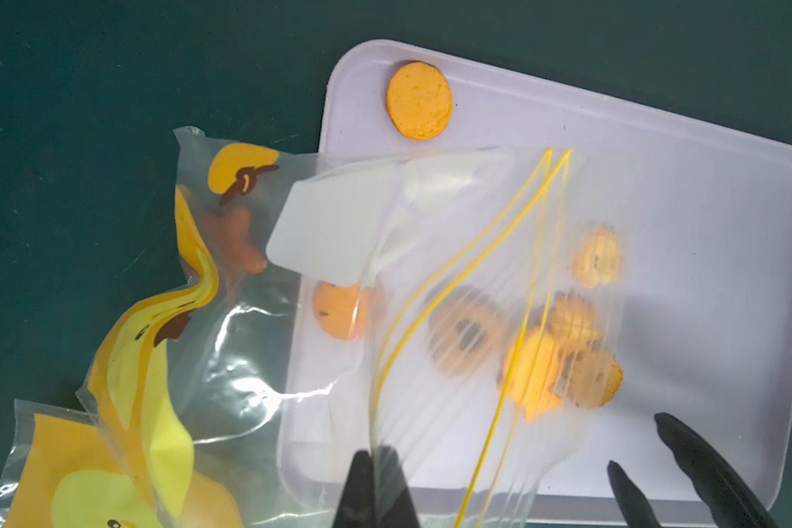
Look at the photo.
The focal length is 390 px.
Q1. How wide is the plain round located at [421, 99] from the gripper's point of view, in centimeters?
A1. Looks like 4.1 cm.

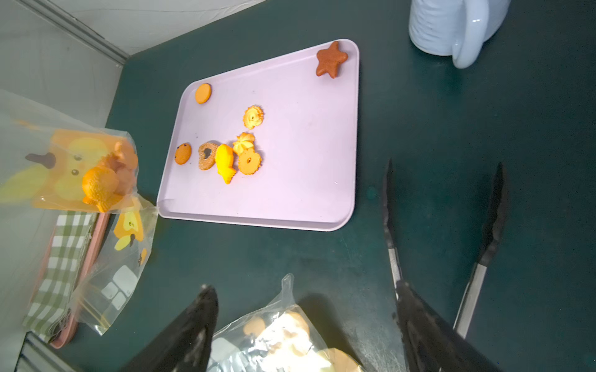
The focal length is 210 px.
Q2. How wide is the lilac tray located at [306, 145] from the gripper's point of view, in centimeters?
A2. Looks like 28.2 cm.

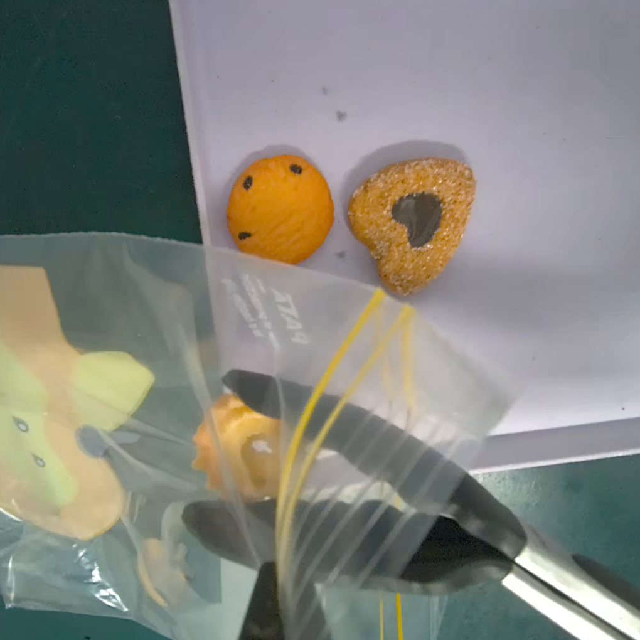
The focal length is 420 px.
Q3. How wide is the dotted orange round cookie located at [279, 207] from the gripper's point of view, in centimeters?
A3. Looks like 4.3 cm.

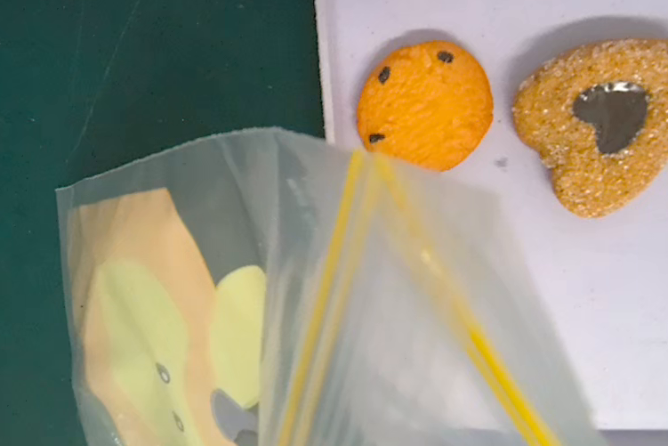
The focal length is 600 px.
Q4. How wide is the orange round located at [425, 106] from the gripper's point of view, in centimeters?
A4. Looks like 4.2 cm.

